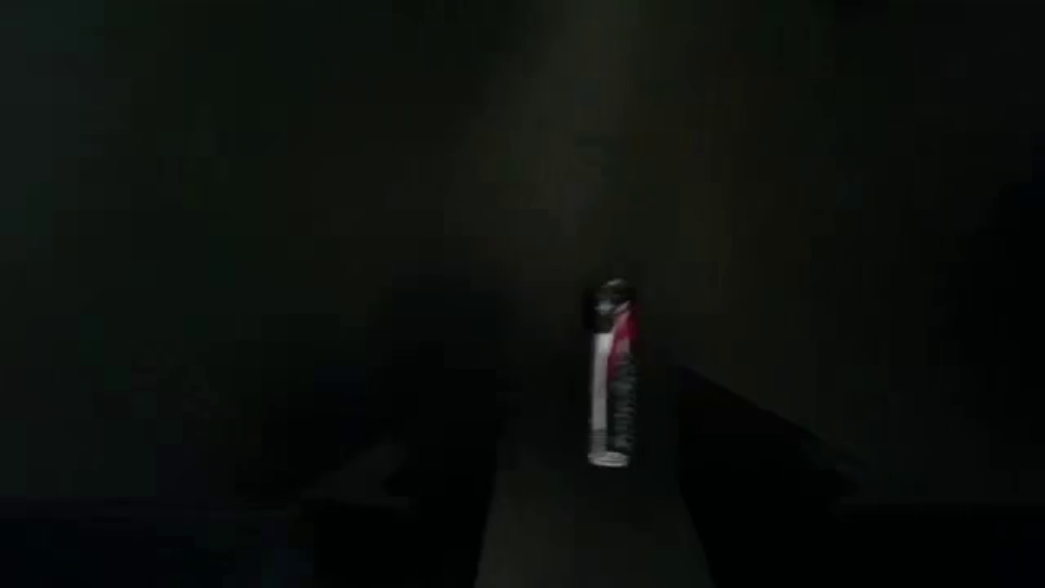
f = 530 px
What gripper opening do I need for the battery at [614, 376] in m? Format: JSON -> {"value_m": 0.011}
How long is it, the battery at [614, 376] in m? Format: JSON -> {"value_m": 0.047}
